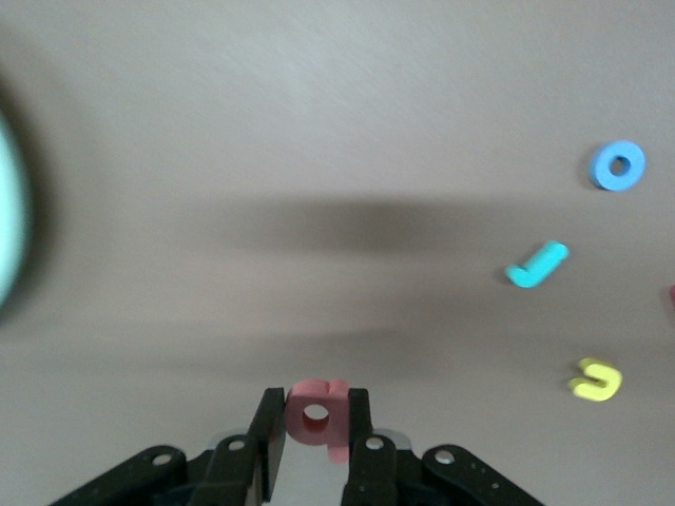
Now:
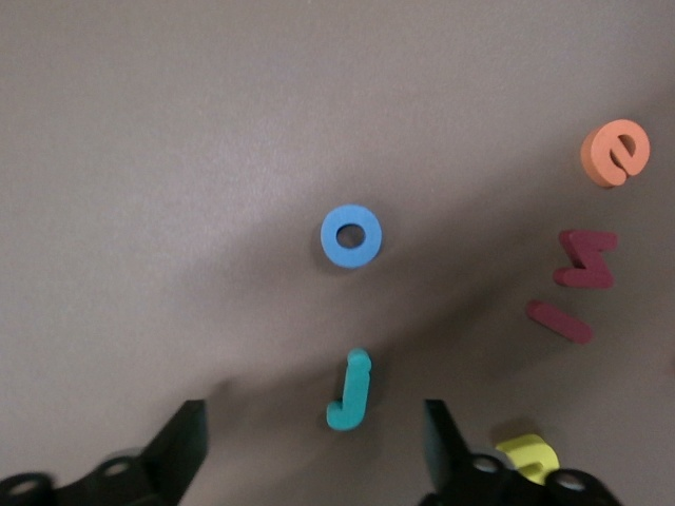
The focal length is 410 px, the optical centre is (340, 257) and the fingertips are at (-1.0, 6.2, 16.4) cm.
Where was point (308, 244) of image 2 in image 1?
[577, 159]
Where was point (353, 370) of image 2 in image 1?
[547, 252]
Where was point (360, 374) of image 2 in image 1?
[551, 256]
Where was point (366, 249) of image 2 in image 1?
[625, 178]
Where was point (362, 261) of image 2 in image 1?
[618, 187]
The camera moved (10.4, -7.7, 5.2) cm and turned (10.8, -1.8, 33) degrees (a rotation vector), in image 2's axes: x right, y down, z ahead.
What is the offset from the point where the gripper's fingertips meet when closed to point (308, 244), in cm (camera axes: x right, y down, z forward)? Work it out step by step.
In image 1: (577, 159)
Lens distortion: small
With the camera's turn undone = (577, 159) rotated by (-10.8, 1.8, -33) degrees = (513, 122)
Parallax in x = 513 − 308 = 205 px
Pixels from centre = 513 − 340 = 173 px
Depth = (focal length × move right − pixels from centre × move ahead) ÷ parallax = (410 × 10.4 − 173 × 5.2) ÷ 205 = (4264 − 899.6) ÷ 205 = 3364.4 ÷ 205 = 16.4 cm
Right of the camera = (x − centre x) × depth ÷ focal length = (308 − 340) × 16.4 ÷ 410 = -1.3 cm
Down from the camera = (y − centre y) × depth ÷ focal length = (244 − 257) × 16.4 ÷ 410 = -0.5 cm
Offset = (right, down, depth) − fingertips = (-1.3, -0.5, 16.4) − (-1.0, 6.2, 16.4) = (-0.3, -6.7, 0.0) cm
Between the fingers? no
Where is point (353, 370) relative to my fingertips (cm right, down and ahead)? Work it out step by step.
In image 1: (547, 252)
Lens distortion: small
With the camera's turn undone = (547, 252) rotated by (-10.8, 1.8, -33) degrees = (545, 209)
Parallax in x = 545 − 353 = 192 px
Pixels from centre = 545 − 340 = 205 px
Depth = (focal length × move right − pixels from centre × move ahead) ÷ parallax = (410 × 10.4 − 205 × 5.2) ÷ 192 = (4264 − 1066) ÷ 192 = 3198 ÷ 192 = 16.7 cm
Right of the camera = (x − centre x) × depth ÷ focal length = (353 − 340) × 16.7 ÷ 410 = 0.5 cm
Down from the camera = (y − centre y) × depth ÷ focal length = (370 − 257) × 16.7 ÷ 410 = 4.6 cm
Offset = (right, down, depth) − fingertips = (0.5, 4.6, 16.7) − (-1.0, 6.2, 16.4) = (1.5, -1.6, 0.3) cm
Between the fingers? maybe
